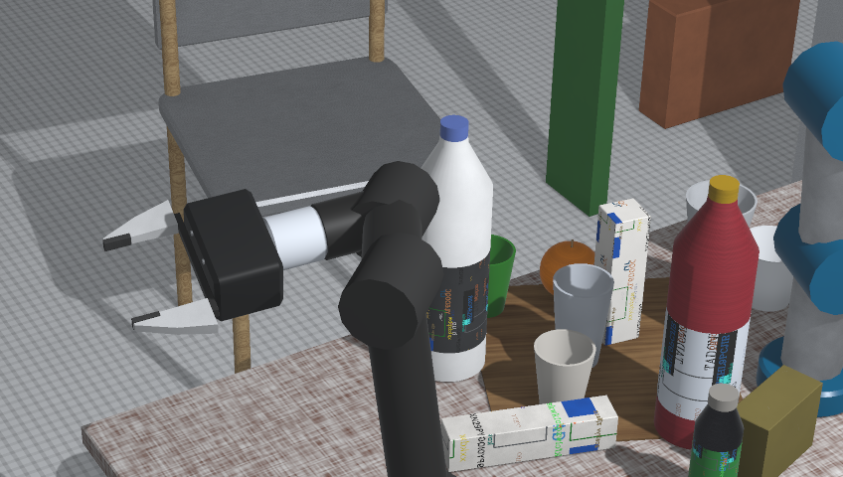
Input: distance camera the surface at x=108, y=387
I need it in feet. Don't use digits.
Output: Eleven feet.
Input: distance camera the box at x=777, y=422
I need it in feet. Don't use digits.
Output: Six feet.
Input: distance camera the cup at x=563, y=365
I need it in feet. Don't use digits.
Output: Seven feet.
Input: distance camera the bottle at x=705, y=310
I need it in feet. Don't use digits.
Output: Six feet.
